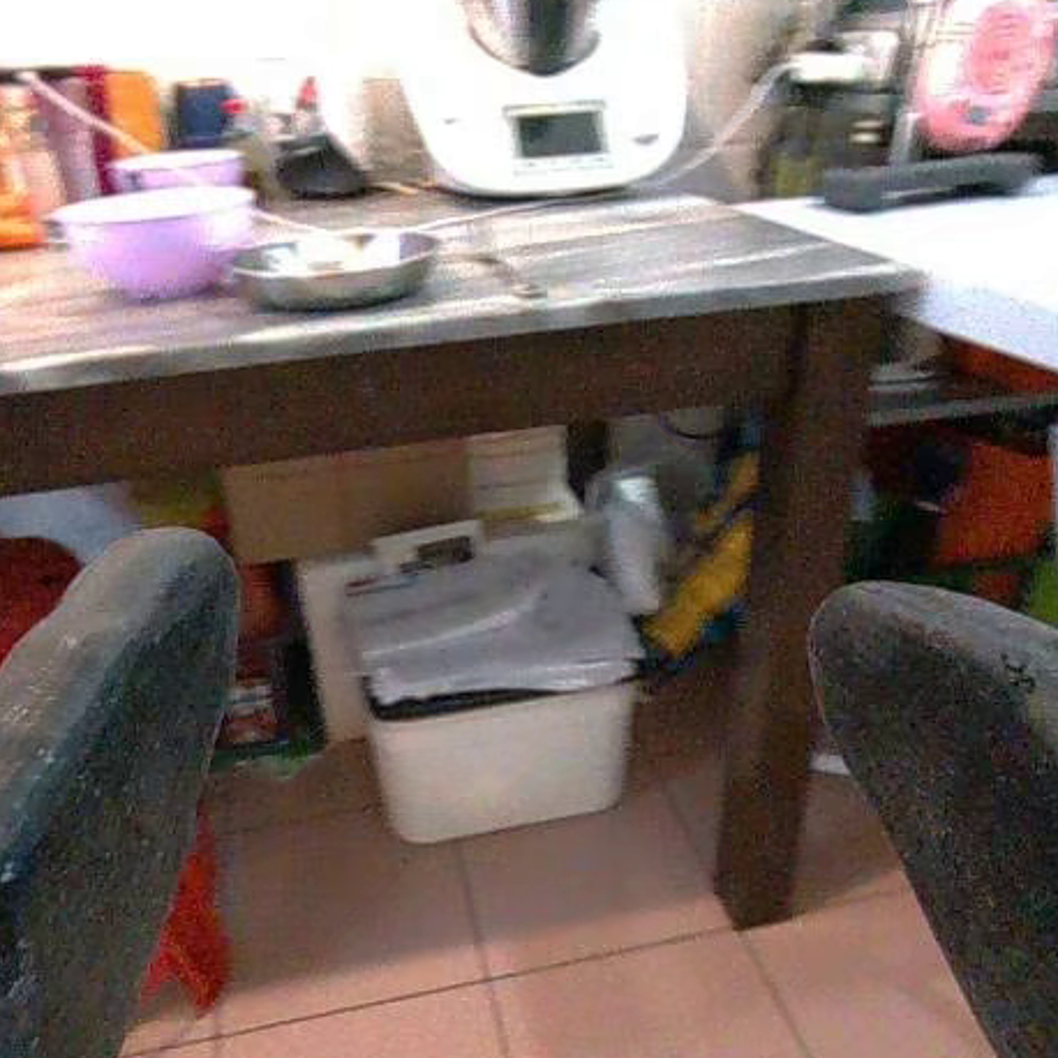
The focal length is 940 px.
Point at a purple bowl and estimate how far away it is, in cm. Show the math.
Pixel: (179, 167)
Edge pixels: (109, 173), (243, 166)
Size in the image = sqrt((243 - 109)^2 + (173 - 166)^2) = 134 px
Actual size ≈ 13.5 cm
Distance from the camera = focal length * actual size / size in the image = 940 * 13.5 / 134 = 94.7 cm
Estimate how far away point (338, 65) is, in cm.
107.4
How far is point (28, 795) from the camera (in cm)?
6.0
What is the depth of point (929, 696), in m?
0.08
